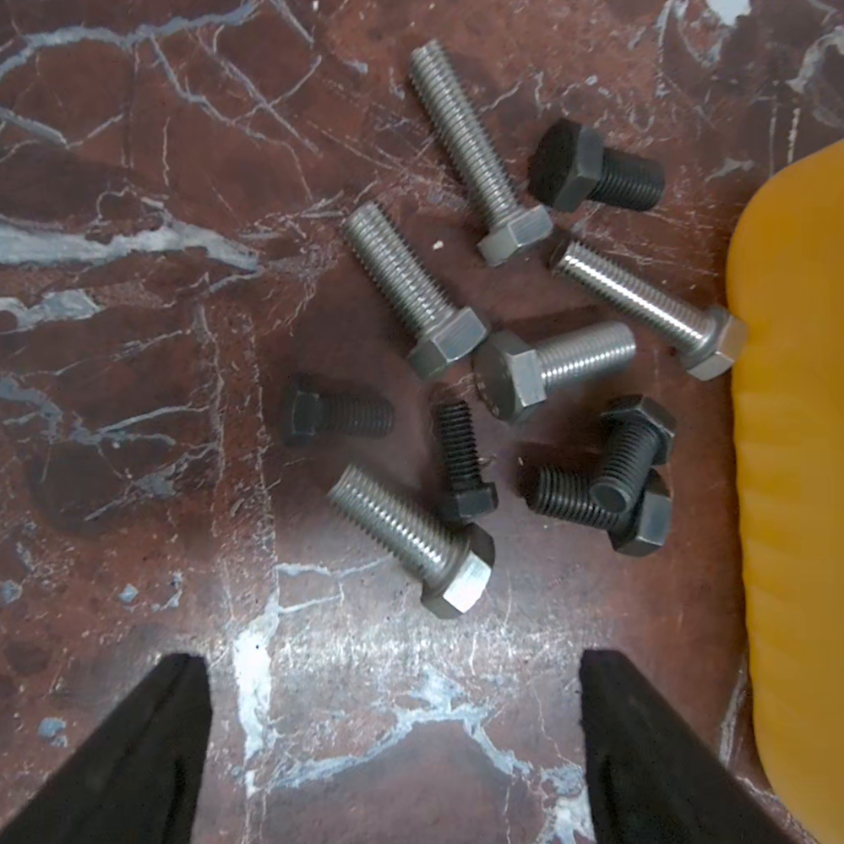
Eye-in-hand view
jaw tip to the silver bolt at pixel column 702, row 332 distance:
147 millimetres.
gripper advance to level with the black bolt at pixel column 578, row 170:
110 millimetres.
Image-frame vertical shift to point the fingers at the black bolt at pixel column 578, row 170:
Up.
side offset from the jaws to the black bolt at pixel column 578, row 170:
54 millimetres right.
